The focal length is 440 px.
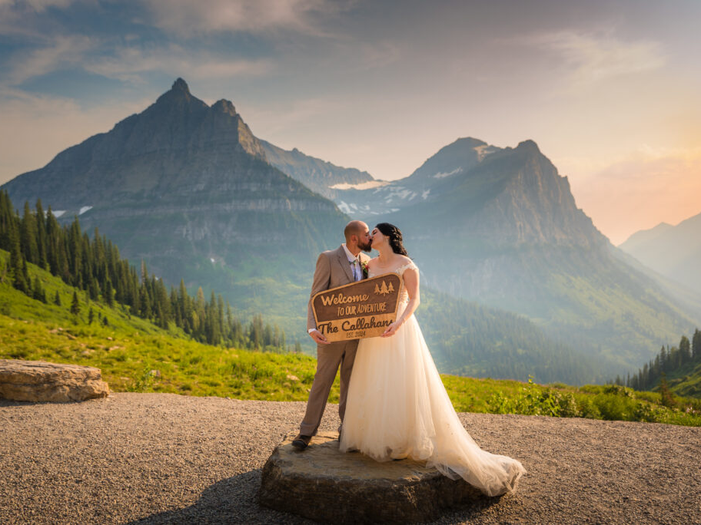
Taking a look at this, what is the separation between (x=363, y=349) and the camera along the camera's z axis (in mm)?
7639

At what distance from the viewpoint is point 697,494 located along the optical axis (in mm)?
7737

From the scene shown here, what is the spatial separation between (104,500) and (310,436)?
11.5ft

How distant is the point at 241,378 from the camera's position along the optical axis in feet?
57.9

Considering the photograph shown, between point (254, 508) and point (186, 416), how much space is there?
6090 millimetres

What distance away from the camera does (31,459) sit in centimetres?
917

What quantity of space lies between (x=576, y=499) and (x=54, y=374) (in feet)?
46.6

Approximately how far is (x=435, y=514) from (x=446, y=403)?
1699mm

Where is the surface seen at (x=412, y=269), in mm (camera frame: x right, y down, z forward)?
(1062, 134, 7418)

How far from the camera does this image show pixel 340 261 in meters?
7.93

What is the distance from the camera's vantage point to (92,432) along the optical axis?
10.8 m

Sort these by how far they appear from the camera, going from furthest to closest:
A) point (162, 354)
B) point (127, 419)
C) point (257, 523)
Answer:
1. point (162, 354)
2. point (127, 419)
3. point (257, 523)

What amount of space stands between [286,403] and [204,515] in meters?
7.80

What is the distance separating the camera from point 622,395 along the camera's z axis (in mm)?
18769

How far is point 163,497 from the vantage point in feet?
24.6

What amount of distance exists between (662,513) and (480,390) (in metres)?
12.7

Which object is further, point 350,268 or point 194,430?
point 194,430

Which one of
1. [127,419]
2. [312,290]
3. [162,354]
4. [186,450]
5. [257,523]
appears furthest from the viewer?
[162,354]

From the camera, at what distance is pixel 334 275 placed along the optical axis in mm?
7904

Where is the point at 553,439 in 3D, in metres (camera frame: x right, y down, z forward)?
(5.30, 4.63, 11.21)

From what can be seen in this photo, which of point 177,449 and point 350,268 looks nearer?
point 350,268

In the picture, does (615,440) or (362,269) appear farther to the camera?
(615,440)

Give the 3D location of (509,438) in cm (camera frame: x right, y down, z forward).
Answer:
(417, 464, 1132)
